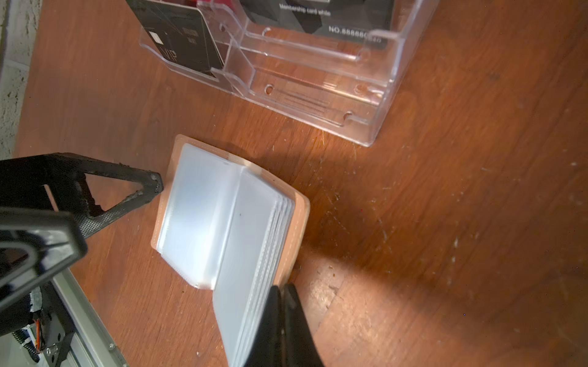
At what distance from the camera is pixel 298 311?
7.5 centimetres

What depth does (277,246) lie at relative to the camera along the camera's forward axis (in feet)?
0.32

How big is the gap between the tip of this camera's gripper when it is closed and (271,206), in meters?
0.04

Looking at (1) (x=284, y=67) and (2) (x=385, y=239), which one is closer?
(2) (x=385, y=239)

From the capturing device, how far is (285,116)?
0.15 metres

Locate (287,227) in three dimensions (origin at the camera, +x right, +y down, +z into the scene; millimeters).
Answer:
(2, 21, 96)

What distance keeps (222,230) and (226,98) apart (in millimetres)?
100

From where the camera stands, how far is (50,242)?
7.8 centimetres

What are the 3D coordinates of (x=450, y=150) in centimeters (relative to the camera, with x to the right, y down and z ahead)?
(8.9, -1.4, 10.9)

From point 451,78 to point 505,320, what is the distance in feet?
0.38

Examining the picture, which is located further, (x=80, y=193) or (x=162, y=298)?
(x=162, y=298)

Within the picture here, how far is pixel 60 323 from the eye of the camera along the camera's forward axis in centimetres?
27.5

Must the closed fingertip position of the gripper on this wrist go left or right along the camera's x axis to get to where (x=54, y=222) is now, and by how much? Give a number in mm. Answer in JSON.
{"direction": "left", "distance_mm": 84}

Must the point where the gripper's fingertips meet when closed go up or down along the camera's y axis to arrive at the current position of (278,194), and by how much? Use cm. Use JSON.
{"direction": "up", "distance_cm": 4.4}

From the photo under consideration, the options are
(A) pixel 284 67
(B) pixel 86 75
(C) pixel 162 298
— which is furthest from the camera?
(B) pixel 86 75

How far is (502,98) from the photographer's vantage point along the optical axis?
101 mm

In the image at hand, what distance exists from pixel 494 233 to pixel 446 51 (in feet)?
0.30

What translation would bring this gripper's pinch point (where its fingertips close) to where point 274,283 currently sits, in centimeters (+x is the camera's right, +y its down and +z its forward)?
(-0.2, -0.4, 0.2)

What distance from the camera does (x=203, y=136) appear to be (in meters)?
0.18

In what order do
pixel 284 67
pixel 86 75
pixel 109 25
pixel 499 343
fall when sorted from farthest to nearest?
pixel 86 75
pixel 109 25
pixel 284 67
pixel 499 343

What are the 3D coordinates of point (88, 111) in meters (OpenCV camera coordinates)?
(-0.255, -0.083, 0.272)

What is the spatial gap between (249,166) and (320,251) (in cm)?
7.5

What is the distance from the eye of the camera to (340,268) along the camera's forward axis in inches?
5.09

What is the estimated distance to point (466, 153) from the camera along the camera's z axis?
0.348ft

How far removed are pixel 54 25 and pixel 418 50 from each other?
508 millimetres

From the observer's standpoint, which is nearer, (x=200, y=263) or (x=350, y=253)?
(x=350, y=253)

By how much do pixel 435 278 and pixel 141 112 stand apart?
0.29 meters
